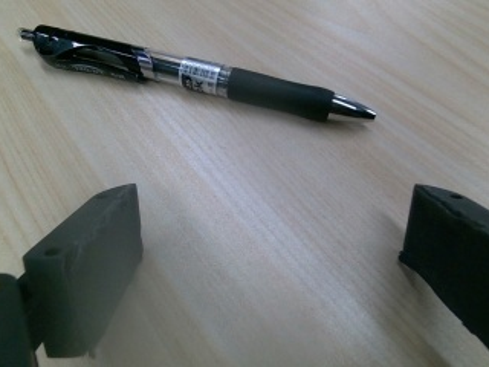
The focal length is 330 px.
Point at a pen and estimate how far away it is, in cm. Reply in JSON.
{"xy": [74, 51], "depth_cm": 13.5}
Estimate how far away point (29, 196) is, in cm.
11.4
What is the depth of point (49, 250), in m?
0.059
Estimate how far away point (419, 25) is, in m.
0.158
